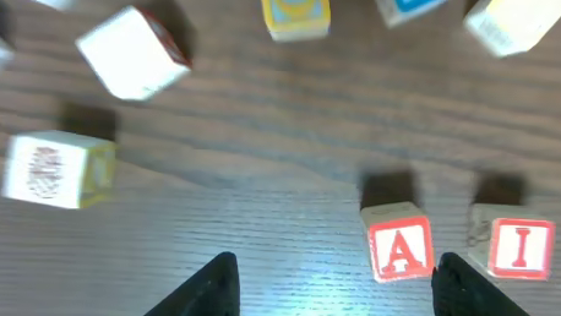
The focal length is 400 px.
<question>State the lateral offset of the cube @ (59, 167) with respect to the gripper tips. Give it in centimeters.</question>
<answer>left: 12.3 cm</answer>
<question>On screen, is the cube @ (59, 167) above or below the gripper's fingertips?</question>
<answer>above</answer>
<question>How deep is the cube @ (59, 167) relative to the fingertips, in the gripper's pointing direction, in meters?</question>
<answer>about 0.082 m</answer>
